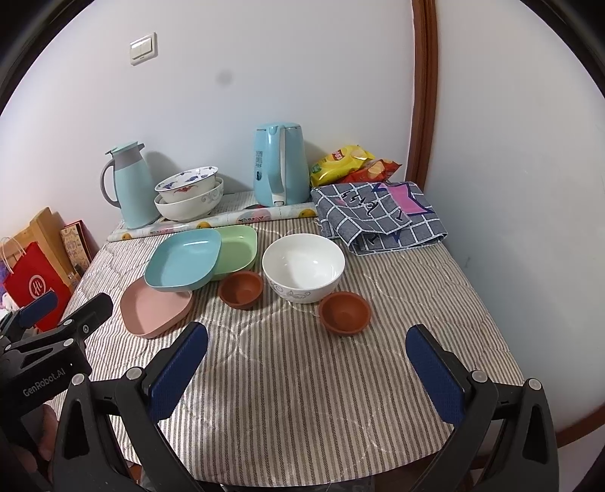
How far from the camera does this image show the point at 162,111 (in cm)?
47.1

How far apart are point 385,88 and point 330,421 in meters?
0.777

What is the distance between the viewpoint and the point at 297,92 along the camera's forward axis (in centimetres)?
51.6

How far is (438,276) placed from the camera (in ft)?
1.284

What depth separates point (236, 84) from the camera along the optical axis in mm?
475

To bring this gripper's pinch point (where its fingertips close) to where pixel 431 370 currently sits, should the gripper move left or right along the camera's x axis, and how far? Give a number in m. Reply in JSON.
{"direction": "right", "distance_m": 0.050}

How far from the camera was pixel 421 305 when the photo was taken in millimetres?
346

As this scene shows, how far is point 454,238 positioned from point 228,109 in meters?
0.725

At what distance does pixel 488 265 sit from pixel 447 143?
1.157 feet

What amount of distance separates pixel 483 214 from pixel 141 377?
628 millimetres

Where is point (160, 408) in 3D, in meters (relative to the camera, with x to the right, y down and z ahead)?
(-0.053, 0.054, 0.058)

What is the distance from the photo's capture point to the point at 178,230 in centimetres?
50.4

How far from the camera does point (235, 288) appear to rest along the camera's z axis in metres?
0.362

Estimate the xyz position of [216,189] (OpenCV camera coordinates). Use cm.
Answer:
(-22.0, -16.5, 51.3)

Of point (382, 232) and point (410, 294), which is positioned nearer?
point (410, 294)

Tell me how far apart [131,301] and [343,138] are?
67.4 cm

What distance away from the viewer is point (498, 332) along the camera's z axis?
0.284 m

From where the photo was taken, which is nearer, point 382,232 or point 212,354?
point 212,354

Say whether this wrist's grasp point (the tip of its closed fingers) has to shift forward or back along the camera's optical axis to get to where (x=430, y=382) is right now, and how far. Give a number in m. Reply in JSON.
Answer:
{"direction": "back", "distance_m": 0.051}

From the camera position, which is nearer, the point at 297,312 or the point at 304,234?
the point at 297,312

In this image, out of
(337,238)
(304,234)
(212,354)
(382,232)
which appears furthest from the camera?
(337,238)

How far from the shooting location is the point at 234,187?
664mm

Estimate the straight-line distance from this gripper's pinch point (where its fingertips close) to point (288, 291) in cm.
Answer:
18.1

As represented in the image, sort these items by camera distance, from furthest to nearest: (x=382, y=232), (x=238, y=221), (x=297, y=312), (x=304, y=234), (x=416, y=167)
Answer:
(x=416, y=167) > (x=238, y=221) > (x=382, y=232) > (x=304, y=234) > (x=297, y=312)

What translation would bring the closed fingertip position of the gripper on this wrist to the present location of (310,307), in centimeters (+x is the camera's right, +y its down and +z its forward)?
(0.3, 3.9, 21.8)

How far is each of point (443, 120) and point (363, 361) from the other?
651 mm

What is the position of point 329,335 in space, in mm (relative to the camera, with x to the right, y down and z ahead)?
(31, 108, 311)
